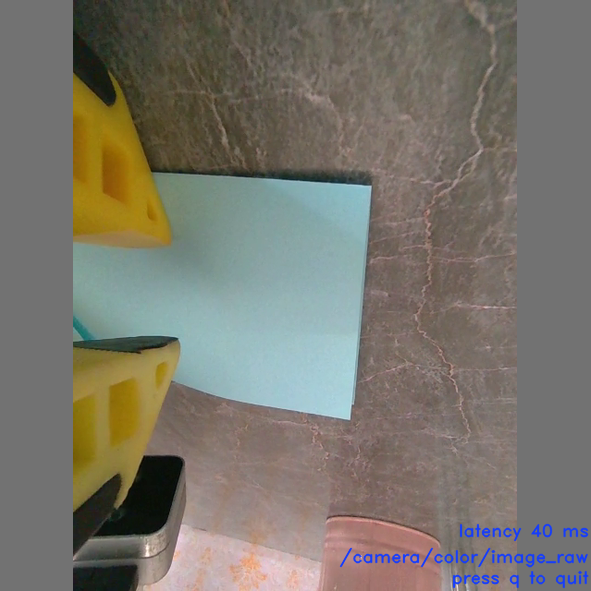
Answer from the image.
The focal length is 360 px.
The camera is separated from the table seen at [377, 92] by 5.9 centimeters.
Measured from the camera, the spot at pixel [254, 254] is 9.1 centimeters away.
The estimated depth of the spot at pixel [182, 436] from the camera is 21.9 centimeters.
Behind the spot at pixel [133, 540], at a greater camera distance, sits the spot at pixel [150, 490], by 2.1 centimeters.
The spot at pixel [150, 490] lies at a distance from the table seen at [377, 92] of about 16.3 centimeters.
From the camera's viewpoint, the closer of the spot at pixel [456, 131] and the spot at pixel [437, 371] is the spot at pixel [456, 131].
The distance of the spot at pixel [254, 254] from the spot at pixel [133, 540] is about 11.5 centimeters.
